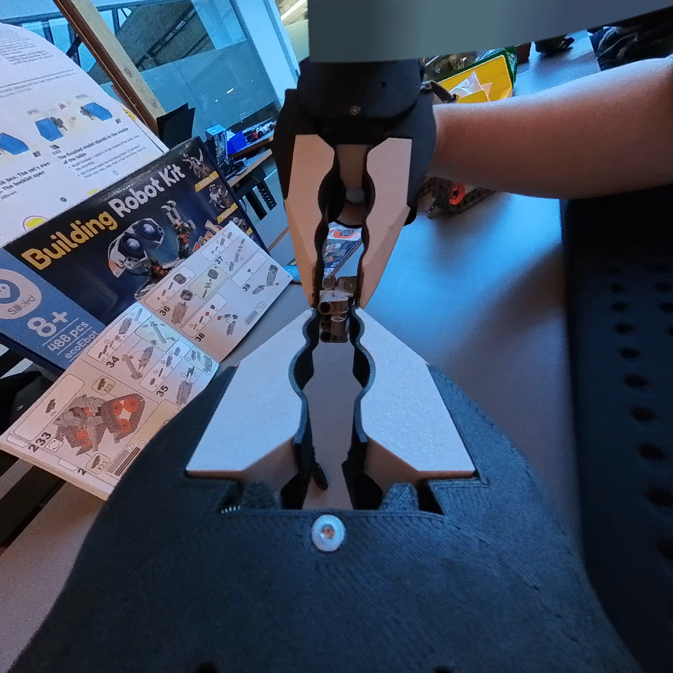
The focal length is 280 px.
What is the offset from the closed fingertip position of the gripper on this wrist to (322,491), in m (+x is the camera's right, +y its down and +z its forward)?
(-0.010, 0.134, 0.064)

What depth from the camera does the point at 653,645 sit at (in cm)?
10.7

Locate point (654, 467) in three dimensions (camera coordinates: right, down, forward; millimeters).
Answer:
(157, 65, 139)

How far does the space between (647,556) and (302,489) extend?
0.192m

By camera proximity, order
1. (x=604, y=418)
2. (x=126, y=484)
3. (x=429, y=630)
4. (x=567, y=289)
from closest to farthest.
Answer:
(x=429, y=630) < (x=126, y=484) < (x=604, y=418) < (x=567, y=289)

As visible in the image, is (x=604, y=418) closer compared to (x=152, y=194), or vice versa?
(x=604, y=418)

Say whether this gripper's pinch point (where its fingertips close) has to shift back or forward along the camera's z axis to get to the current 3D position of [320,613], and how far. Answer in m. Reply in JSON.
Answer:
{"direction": "back", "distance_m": 0.111}

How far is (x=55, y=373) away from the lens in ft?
0.981

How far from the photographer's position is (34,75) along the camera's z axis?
38.1 centimetres

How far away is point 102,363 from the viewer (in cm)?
30.6

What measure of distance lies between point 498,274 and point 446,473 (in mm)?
293

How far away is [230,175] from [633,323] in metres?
2.400

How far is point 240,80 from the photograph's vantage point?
478.0cm

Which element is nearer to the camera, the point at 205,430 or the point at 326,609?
the point at 326,609

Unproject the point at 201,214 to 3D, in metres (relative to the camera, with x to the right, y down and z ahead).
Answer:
(-0.190, -0.171, 0.396)

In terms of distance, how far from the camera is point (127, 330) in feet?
1.049

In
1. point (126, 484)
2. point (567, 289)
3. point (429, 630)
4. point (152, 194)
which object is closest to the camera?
point (429, 630)

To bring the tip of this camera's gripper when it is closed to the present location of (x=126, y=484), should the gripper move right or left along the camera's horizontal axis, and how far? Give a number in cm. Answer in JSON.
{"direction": "left", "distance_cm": 4.5}

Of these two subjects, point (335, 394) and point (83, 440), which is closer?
point (335, 394)

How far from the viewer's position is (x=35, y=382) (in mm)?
1450

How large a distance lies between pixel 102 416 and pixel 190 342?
119 mm

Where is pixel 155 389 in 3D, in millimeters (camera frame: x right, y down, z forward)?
(-208, 61, 325)

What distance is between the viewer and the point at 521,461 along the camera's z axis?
66 mm

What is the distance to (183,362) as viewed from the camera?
34.7 cm

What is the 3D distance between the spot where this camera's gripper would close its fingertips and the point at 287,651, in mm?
128

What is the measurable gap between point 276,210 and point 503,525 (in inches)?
35.04

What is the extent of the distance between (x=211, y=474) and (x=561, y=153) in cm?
34.5
